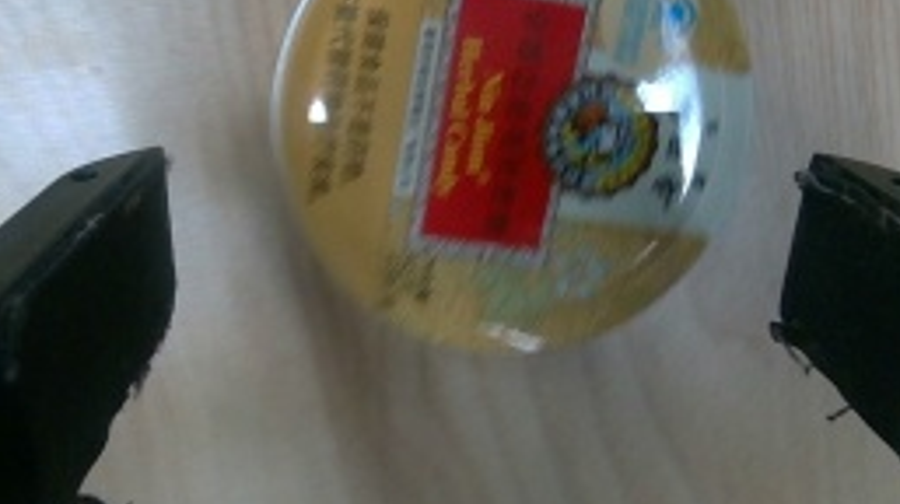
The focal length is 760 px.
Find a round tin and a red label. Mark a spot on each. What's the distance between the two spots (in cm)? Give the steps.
Round tin: at (513, 92), depth: about 10.8 cm
Red label: at (520, 33), depth: about 10.7 cm
Gap in the image plane: about 0.8 cm
Depth gap = 10.8 - 10.7 = 0.1 cm
Distance = sqrt(gap in the image plane^2 + depth gap^2) = sqrt(0.8^2 + 0.1^2) = 0.8 cm
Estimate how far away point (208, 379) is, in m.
0.135
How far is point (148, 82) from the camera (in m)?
0.125
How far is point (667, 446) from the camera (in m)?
0.150
